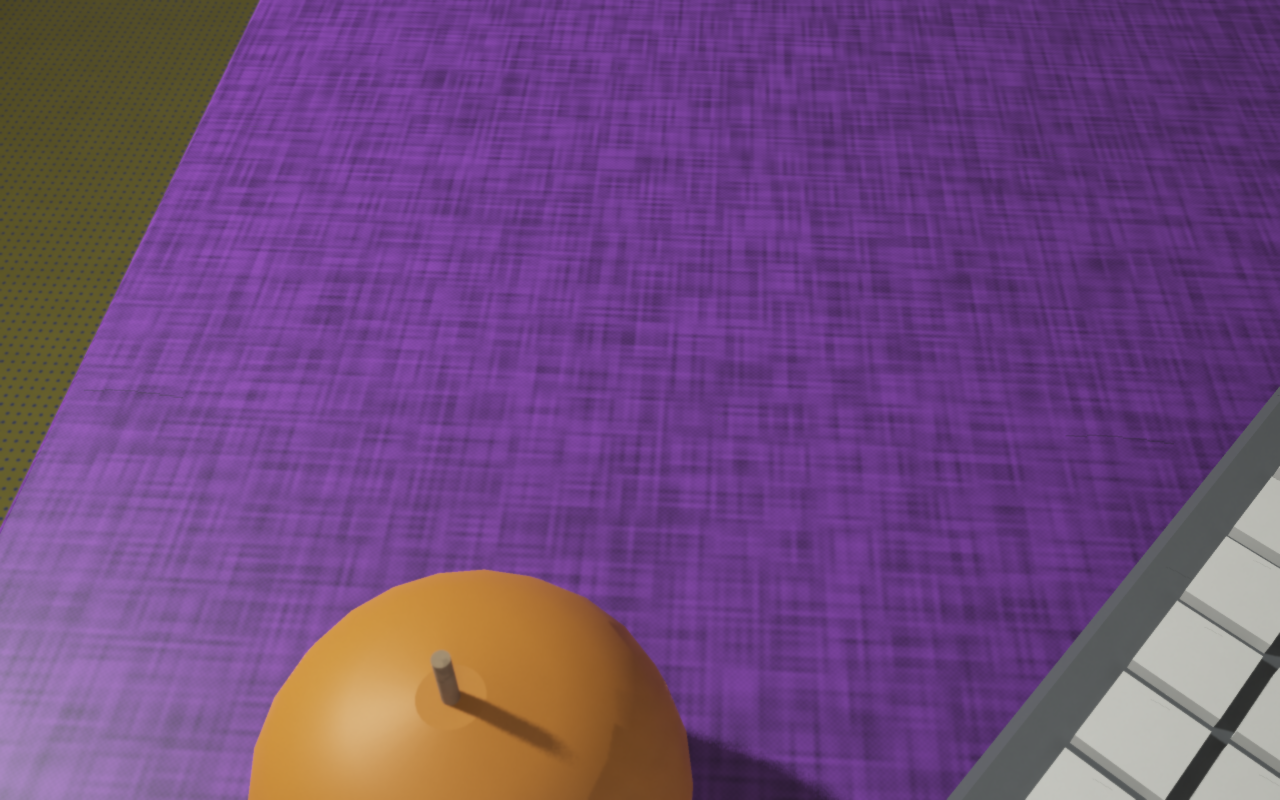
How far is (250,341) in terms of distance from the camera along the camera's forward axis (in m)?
0.278

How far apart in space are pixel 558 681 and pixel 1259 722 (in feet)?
0.397

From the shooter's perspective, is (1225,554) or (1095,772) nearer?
(1095,772)

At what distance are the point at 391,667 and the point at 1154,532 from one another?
0.529 feet

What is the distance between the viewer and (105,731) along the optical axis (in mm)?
216

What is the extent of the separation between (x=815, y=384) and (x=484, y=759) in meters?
0.141

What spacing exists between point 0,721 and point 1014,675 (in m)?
0.186

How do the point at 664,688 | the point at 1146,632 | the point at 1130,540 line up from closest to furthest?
the point at 664,688, the point at 1146,632, the point at 1130,540

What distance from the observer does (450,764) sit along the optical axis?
151 mm

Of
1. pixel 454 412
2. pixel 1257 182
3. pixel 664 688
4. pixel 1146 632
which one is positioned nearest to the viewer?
pixel 664 688

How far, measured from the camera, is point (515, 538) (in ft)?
0.796

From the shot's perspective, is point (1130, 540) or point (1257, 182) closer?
point (1130, 540)

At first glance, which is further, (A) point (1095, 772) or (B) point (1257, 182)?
(B) point (1257, 182)

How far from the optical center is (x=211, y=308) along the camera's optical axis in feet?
0.937

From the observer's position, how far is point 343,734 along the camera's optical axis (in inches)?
6.09

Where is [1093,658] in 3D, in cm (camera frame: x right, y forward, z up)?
(7.9, 20.9, -4.5)

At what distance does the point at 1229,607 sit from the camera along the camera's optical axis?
0.212 metres

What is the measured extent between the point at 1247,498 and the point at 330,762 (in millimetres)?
177

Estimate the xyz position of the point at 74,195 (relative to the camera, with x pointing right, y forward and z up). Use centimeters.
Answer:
(-76.0, 160.8, 27.5)

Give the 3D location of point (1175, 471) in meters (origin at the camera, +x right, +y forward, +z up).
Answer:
(0.113, 0.253, -0.015)

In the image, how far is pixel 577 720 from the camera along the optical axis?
15.7cm

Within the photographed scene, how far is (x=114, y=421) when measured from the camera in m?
0.263

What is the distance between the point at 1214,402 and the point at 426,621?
0.619 ft
